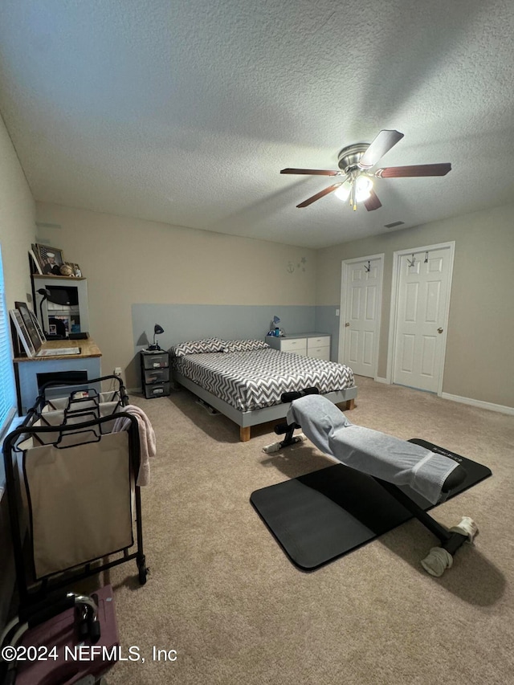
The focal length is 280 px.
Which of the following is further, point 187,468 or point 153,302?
point 153,302

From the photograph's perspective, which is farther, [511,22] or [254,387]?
[254,387]

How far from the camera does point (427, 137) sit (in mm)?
2070

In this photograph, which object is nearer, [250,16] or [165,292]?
[250,16]

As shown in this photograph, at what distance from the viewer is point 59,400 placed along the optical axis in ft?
4.78

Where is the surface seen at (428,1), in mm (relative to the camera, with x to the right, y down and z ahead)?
(724, -1442, 1182)

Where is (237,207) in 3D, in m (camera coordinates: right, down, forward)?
(-0.25, -1.69, 3.50)

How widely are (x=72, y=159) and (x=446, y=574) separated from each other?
3.81 m

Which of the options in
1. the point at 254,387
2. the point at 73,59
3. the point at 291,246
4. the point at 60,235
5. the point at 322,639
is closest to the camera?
the point at 322,639

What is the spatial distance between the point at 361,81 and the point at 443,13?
0.42 meters

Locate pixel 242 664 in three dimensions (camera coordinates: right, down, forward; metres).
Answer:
(-0.05, 1.14, 0.99)

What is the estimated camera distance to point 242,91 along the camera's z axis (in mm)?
1665

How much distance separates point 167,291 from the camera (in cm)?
429

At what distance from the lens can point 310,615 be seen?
1150 mm

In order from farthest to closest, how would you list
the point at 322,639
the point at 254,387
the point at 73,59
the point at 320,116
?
the point at 254,387 > the point at 320,116 > the point at 73,59 > the point at 322,639

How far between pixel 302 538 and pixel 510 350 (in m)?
3.48

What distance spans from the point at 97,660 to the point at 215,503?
92 cm

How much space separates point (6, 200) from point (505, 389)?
5221mm

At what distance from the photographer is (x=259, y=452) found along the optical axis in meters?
2.43

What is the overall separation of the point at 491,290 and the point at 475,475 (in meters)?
2.49

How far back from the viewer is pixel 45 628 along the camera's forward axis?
1.00 metres

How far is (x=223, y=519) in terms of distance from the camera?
1673mm

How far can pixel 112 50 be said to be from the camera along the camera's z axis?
56.1 inches
